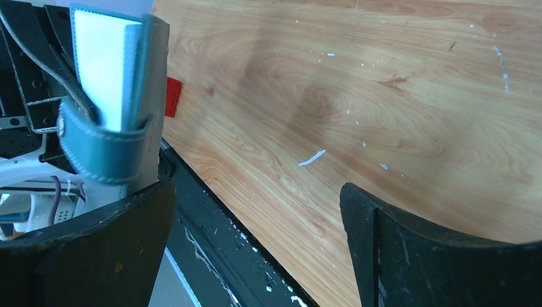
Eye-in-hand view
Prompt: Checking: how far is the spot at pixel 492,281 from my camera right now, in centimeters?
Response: 5.2

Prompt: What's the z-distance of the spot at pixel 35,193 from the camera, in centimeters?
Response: 67.7

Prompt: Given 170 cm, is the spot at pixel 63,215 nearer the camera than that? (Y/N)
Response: Y

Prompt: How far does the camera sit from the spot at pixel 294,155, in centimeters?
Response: 28.9

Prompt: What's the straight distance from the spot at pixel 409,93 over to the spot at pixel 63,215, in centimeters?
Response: 88.2

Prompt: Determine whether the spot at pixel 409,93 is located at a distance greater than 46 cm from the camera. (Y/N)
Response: N

